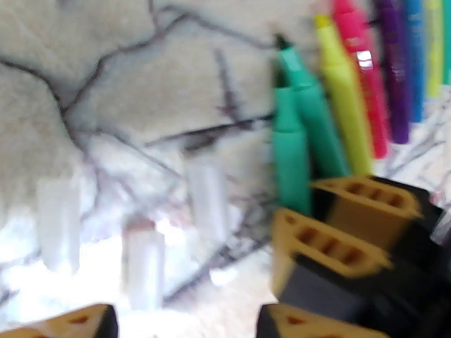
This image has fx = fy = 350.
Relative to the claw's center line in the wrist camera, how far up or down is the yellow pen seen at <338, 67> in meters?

Up: 0.048 m

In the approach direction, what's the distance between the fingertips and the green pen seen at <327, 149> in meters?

Approximately 0.079 m

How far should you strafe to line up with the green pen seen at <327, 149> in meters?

Right: 0.078 m

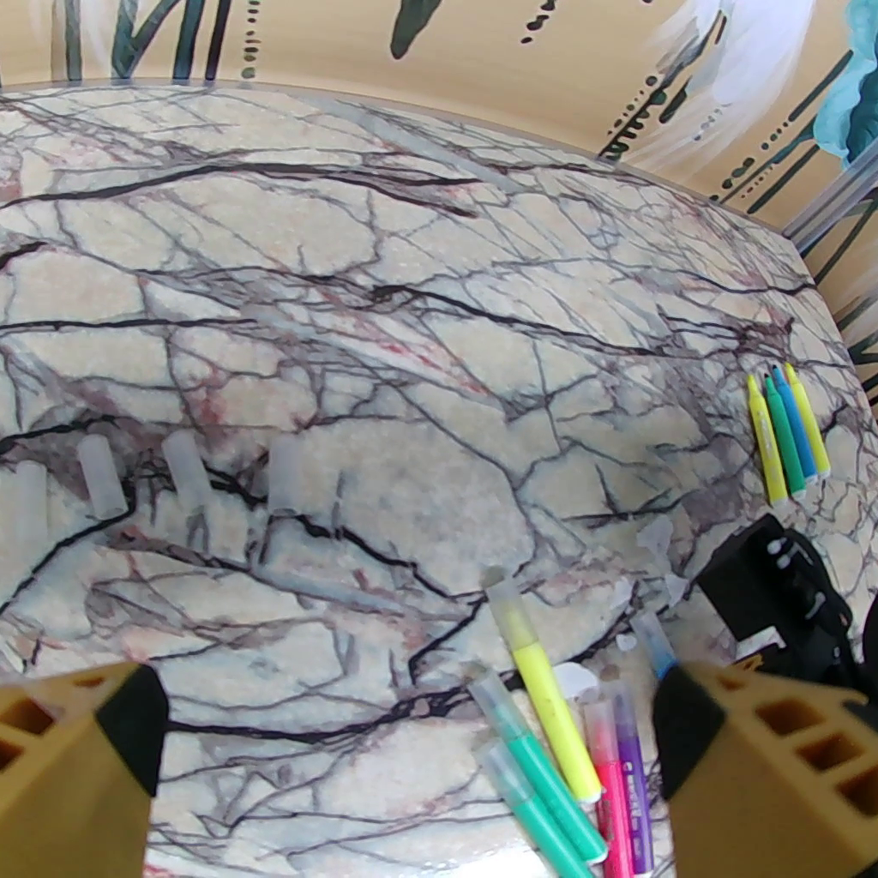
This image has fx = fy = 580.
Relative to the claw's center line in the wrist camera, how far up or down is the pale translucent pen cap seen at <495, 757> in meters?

Down: 0.162 m

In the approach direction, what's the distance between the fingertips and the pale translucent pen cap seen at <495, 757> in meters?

Approximately 0.071 m

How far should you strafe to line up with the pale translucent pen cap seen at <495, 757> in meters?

Right: 0.047 m

